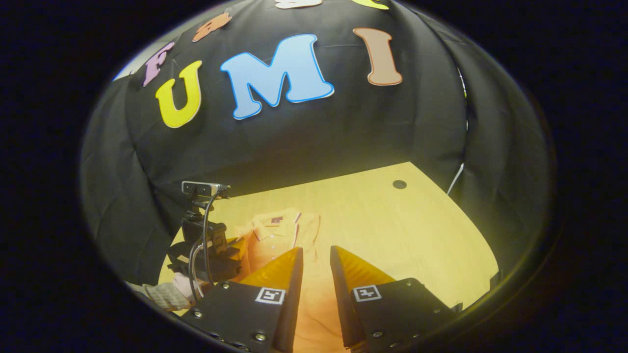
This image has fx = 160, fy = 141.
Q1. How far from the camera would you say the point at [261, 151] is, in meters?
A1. around 0.568 m

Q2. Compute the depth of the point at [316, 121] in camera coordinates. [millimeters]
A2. around 522 mm

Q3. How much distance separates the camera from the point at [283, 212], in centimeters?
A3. around 53.9 cm

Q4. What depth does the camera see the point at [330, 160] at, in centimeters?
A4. around 62.6 cm

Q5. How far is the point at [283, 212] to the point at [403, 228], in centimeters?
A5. around 39.7 cm

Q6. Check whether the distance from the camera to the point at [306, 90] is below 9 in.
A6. no

